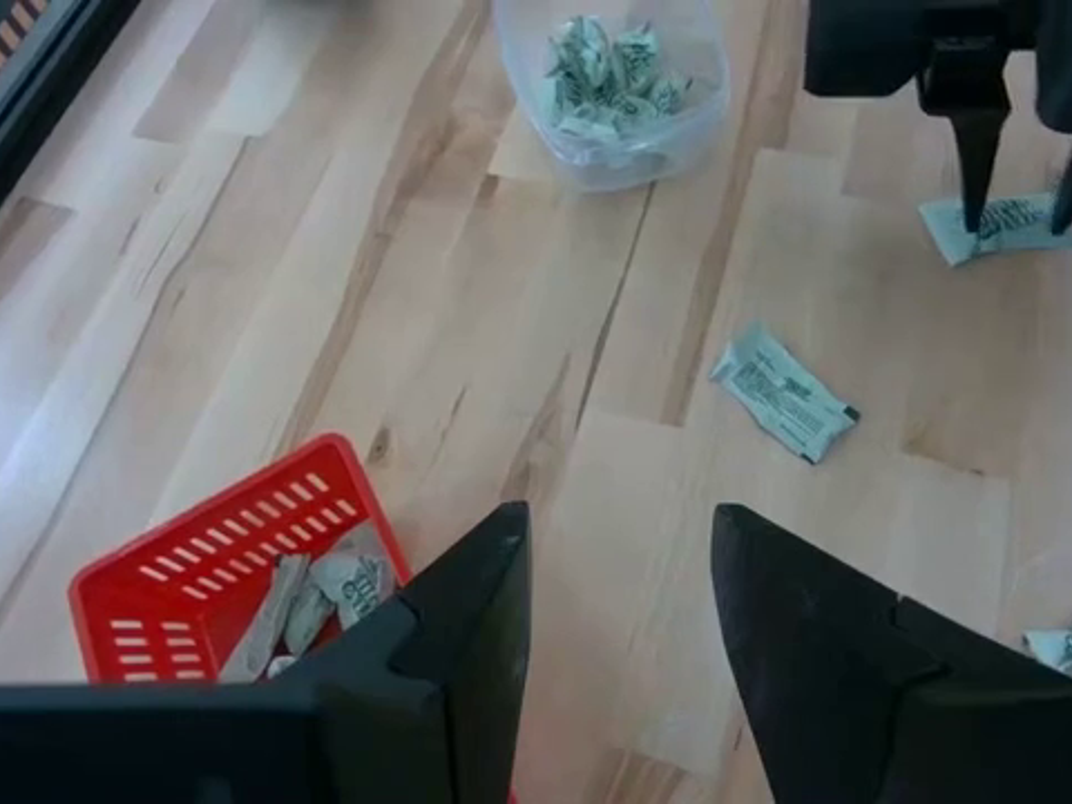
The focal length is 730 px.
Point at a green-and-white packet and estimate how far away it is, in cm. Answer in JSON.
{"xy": [802, 414], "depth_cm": 30.2}
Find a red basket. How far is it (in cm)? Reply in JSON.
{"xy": [166, 599], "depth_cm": 28.6}
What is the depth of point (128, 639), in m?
0.264
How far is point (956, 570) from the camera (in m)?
0.276
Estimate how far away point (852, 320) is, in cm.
31.9
